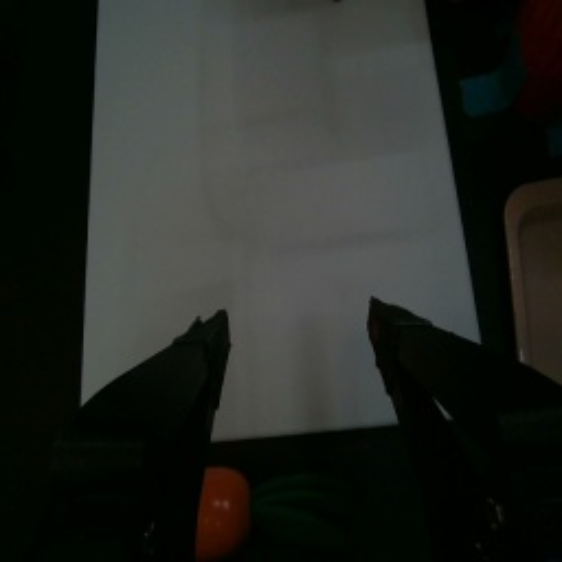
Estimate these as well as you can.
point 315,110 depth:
25.1 cm
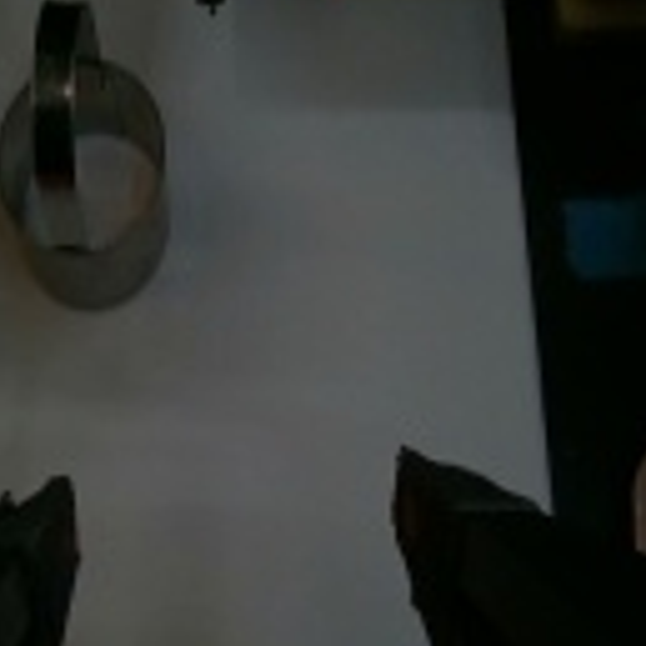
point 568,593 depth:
9.6 cm
